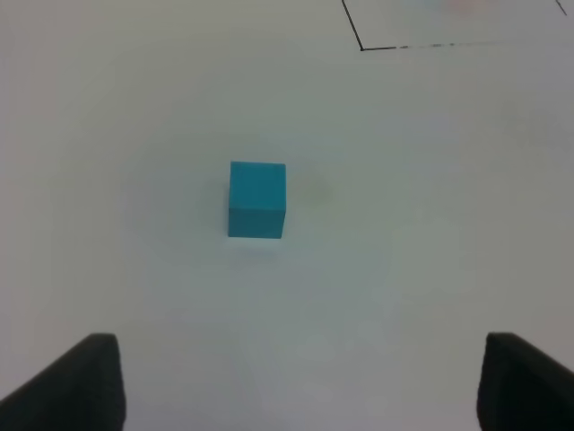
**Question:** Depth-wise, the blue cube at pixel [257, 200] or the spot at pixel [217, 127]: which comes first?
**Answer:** blue cube at pixel [257, 200]

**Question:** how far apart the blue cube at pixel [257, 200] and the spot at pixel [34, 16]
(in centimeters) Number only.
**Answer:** 32.3

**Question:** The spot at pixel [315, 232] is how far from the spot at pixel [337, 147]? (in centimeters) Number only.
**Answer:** 8.9

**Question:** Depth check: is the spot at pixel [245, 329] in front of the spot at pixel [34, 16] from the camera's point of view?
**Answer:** yes

